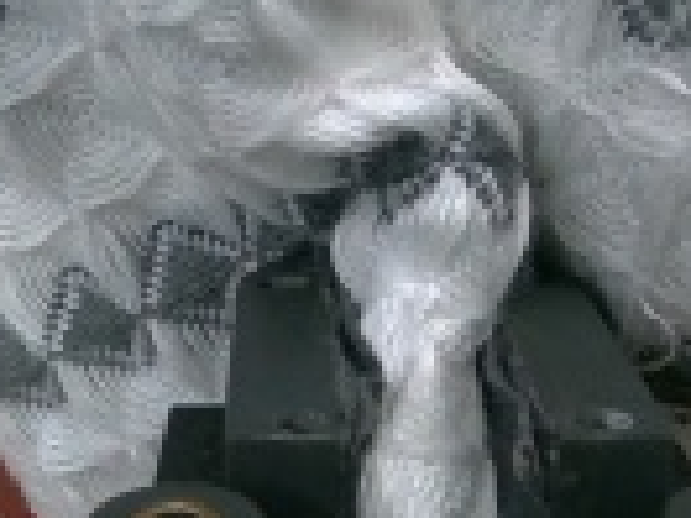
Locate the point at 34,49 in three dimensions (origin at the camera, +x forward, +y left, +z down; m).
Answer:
(0.087, 0.024, -0.016)

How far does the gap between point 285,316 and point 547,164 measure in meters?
0.024

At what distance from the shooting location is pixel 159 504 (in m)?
0.070

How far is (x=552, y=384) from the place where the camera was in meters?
0.079

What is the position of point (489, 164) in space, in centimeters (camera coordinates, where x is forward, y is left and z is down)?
(8.6, -1.1, -0.7)

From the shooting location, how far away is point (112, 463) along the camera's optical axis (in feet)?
0.345

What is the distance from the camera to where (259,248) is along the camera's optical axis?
9.4 centimetres

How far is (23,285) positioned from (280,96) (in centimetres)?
2.9

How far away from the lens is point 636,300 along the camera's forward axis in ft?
0.300

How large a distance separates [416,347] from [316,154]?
1.6cm

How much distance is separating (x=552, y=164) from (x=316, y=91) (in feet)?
0.064

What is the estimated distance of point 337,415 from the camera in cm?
7.6

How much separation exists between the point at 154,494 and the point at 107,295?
30mm

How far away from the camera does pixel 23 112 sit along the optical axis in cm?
9.0

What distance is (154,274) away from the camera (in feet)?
0.314

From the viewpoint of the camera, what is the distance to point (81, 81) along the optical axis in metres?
0.088

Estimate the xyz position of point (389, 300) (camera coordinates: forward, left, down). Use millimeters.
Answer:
(86, -3, 3)

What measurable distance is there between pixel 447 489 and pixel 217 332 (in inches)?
1.02
